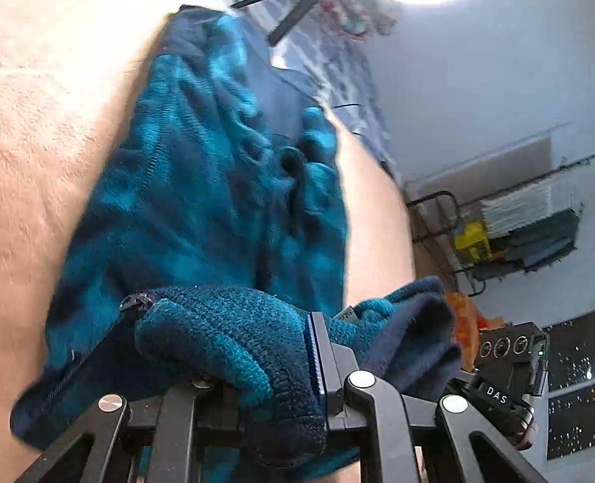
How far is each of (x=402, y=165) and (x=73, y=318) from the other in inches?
101.20

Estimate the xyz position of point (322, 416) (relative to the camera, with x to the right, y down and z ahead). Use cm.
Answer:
(0.7, 4.5, 7.0)

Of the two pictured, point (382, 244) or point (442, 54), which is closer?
point (382, 244)

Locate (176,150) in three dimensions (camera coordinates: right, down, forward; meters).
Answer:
(-0.080, -0.061, 0.188)

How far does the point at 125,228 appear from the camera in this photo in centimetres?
15.7

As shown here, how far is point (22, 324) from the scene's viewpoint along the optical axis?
0.387 ft

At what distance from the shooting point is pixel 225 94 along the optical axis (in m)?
0.231

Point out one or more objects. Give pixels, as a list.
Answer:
- dark window (588, 373)

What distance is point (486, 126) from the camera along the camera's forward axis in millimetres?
1936

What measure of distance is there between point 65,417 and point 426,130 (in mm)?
2419

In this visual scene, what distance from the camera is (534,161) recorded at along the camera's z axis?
2126mm

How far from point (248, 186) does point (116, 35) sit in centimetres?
21.6

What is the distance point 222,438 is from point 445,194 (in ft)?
8.198

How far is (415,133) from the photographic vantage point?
210.2 centimetres

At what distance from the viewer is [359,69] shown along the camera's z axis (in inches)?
43.98

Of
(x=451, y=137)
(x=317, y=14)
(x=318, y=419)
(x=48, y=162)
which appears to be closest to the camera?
(x=318, y=419)

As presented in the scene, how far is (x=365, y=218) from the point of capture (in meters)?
0.562

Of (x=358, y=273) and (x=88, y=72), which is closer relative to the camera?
(x=88, y=72)
